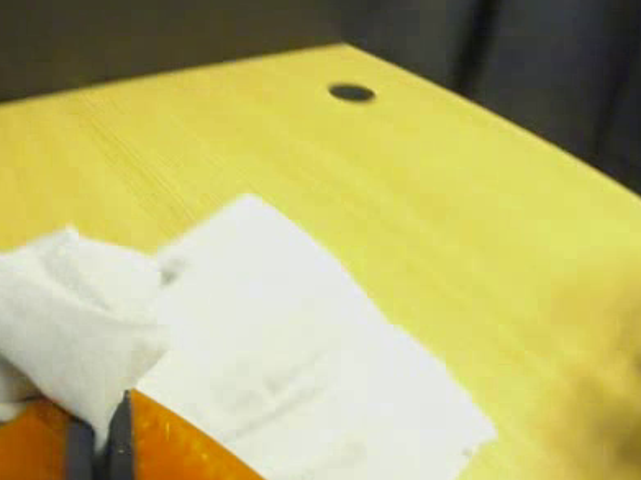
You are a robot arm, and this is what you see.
Tell me the distance from the viewpoint to the point at x=554, y=161. Answer in centimeters. Just the number.
53.0
How far into the scene is the point at x=509, y=66, counting from the camera (centimeters)? Just the number.
75.0
Need to know if the point at x=192, y=164 is further from the camera than the point at x=518, y=105. (Y/N)
N.
From the camera's viewpoint, is the point at x=292, y=140 closer in than the point at x=87, y=461? (Y/N)
N.
Let me know the depth of the point at x=41, y=53. Answer in centimeters. Just the number.
40.8
